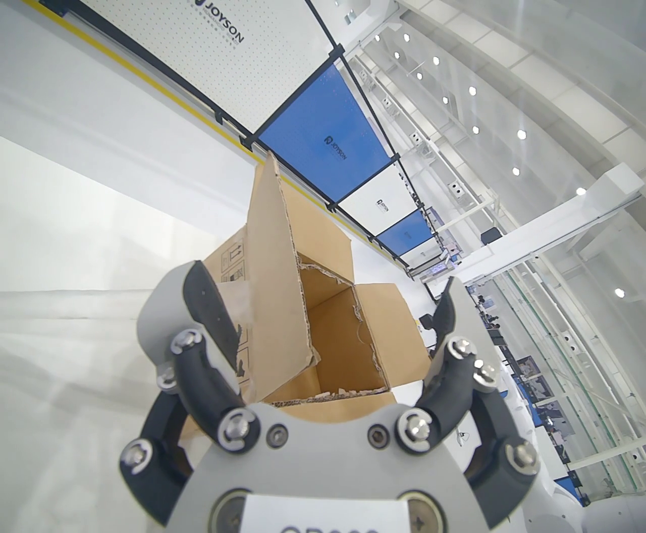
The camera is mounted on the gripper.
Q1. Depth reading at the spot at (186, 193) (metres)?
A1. The spot at (186, 193) sits about 1.38 m away.

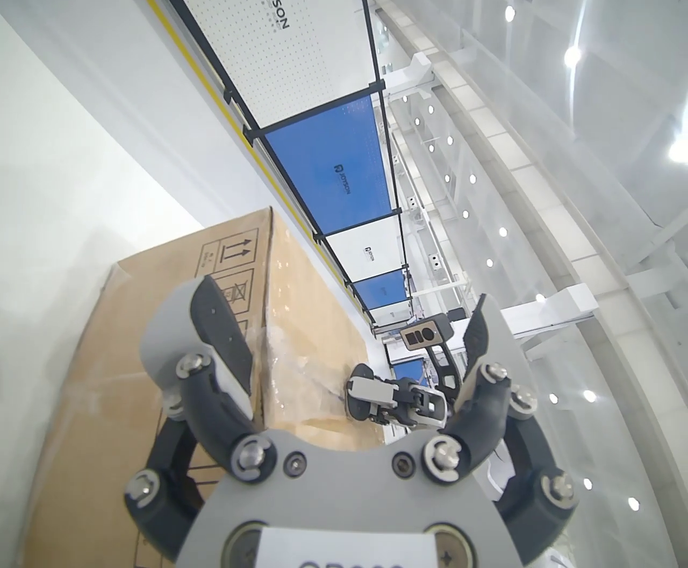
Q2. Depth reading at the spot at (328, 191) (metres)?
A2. The spot at (328, 191) sits about 2.68 m away.

